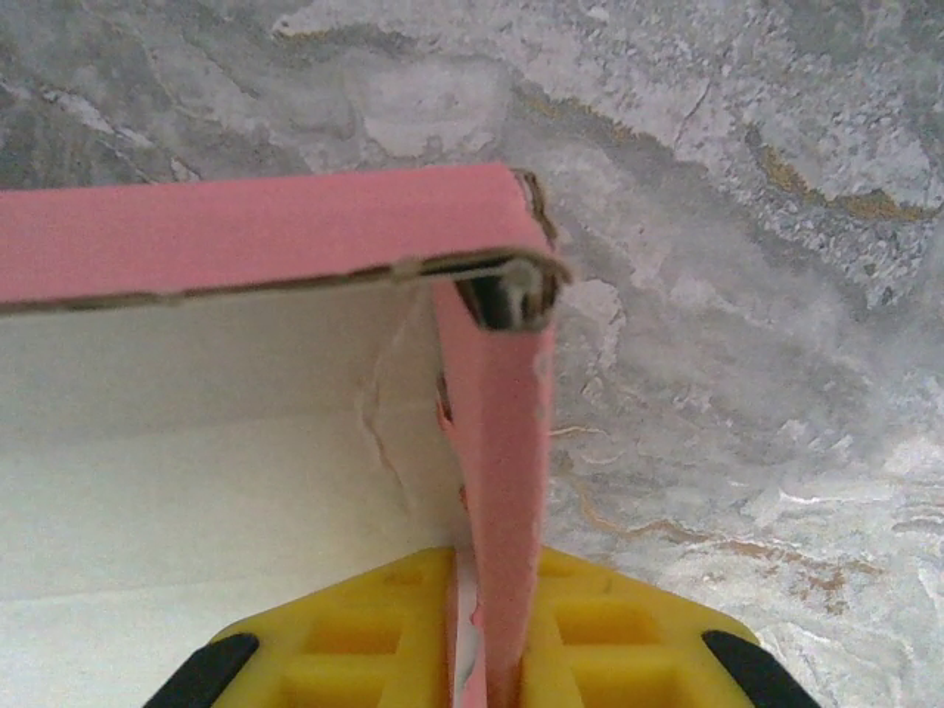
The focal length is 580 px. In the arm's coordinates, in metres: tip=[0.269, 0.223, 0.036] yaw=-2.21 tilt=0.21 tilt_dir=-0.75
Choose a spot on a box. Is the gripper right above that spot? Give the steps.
Box: pixel (260, 376)
Going straight down, the gripper lands at: (480, 572)
Error right in the picture ≈ -0.038 m
Error up in the picture ≈ 0.029 m
Picture right, in the arm's axes = (cos(yaw), sin(yaw)) = (cos(-2.21), sin(-2.21)) = (-0.597, -0.803)
Picture up, in the arm's axes = (-sin(yaw), cos(yaw)) = (0.803, -0.597)
Move = error right × picture right + error up × picture up = -0.038 × (-0.597, -0.803) + 0.029 × (0.803, -0.597) = (0.046, 0.013) m
Goal = tip + move = (0.269, 0.223) + (0.046, 0.013) = (0.315, 0.236) m
Distance to move = √(0.046² + 0.013²) = 0.048 m
Lined up (within 0.02 m)? 0.048 ≥ 0.02, so no
